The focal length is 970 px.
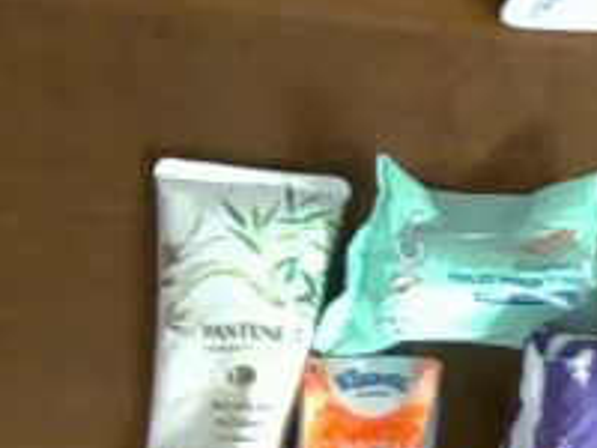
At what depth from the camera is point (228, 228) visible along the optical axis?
390mm

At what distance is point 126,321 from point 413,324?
4.52 inches

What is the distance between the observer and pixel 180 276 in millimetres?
388

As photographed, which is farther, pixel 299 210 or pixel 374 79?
pixel 374 79

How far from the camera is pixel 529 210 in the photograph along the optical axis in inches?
15.91

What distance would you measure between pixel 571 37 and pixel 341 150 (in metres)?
0.122

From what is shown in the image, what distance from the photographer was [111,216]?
40.8 cm

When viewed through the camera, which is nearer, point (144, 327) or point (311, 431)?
point (311, 431)

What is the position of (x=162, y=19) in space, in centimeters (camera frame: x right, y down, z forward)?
(-5.4, -8.5, 41.6)

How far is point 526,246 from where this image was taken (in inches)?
15.34

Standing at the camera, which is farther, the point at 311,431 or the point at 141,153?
the point at 141,153

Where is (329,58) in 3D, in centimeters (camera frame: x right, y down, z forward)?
(1.5, -7.2, 42.3)

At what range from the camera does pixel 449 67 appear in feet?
1.407

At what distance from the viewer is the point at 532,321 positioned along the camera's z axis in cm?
38.5

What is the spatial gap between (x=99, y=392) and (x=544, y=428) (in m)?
0.175

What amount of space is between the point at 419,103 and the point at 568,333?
12.1cm

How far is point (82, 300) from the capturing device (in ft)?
1.328

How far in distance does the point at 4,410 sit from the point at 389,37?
217 mm

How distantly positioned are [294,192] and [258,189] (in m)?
0.014

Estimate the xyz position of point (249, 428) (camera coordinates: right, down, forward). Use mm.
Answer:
(-16, 75, 367)

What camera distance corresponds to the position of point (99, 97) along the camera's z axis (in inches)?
16.19
